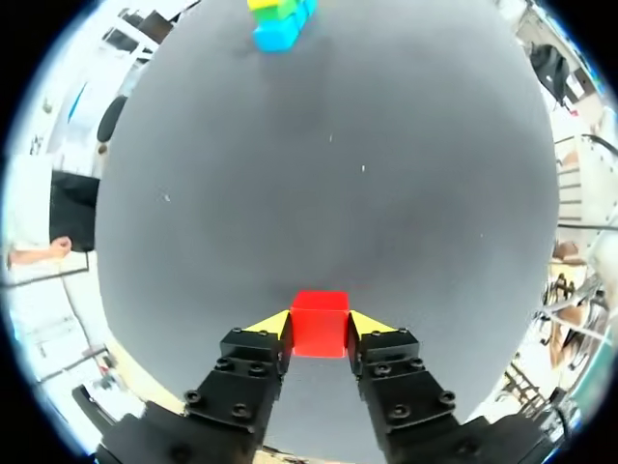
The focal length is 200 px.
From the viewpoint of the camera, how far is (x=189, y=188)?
0.519 ft

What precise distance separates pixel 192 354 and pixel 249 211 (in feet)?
0.607

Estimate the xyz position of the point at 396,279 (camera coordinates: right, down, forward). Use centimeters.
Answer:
(5.6, 3.1, 13.7)

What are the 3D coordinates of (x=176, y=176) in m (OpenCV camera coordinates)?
(-0.142, -0.060, 0.161)

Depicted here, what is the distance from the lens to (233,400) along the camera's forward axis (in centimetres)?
4.5

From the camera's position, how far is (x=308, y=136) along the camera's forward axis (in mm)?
139

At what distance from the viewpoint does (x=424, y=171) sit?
0.128 meters

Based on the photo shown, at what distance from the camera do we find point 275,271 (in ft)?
0.492

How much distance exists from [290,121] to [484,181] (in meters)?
0.164

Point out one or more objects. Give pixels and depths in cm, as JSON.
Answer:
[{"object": "red cube", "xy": [319, 324], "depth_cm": 10.0}, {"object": "table", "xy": [328, 193], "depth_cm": 14.0}]

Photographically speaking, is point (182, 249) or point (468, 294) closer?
point (468, 294)

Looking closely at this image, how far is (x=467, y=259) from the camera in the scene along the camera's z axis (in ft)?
0.415

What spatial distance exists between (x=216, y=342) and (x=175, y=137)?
8.63 inches

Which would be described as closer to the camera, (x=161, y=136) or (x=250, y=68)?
(x=250, y=68)

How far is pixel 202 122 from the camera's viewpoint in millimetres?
153

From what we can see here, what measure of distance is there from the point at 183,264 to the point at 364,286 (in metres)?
0.166

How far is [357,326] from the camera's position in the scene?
0.085 meters

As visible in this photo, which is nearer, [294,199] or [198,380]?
[294,199]
